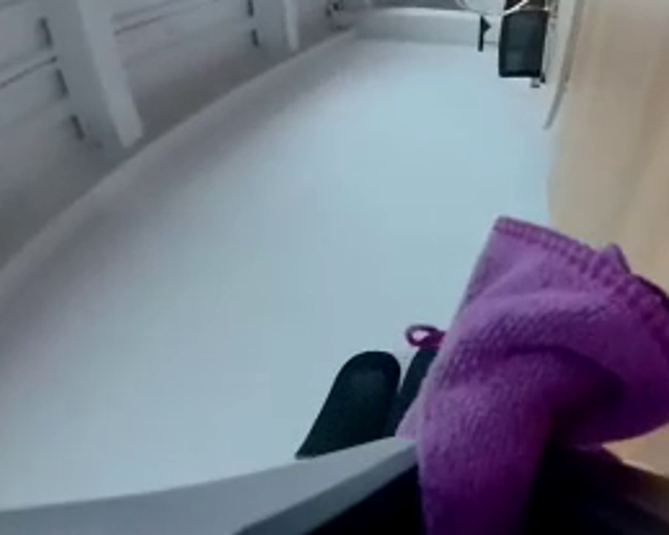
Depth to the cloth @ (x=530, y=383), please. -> Approx. 2.8 inches
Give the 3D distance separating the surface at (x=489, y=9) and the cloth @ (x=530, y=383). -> Approx. 65.5 inches
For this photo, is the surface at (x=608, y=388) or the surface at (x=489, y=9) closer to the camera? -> The surface at (x=608, y=388)
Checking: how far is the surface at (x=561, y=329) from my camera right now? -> Approx. 2.8 inches
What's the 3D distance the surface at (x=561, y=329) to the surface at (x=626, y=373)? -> Approx. 0.7 inches
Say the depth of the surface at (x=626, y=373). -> Approx. 2.6 inches
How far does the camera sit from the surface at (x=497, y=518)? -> Approx. 2.7 inches
